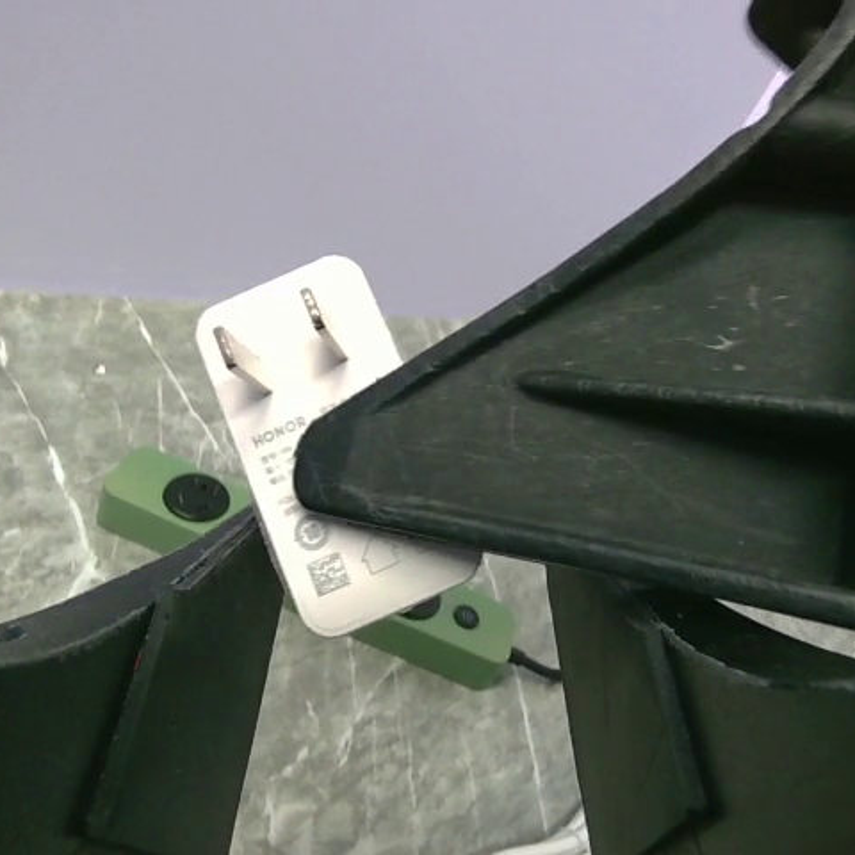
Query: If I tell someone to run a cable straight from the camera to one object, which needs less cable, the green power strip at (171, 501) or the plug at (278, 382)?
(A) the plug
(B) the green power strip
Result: (A) the plug
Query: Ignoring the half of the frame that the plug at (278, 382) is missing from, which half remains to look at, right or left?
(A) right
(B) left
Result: (B) left
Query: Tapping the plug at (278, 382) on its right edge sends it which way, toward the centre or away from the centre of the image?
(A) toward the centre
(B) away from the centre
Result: (B) away from the centre
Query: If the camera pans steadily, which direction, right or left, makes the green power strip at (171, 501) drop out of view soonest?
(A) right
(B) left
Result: (A) right
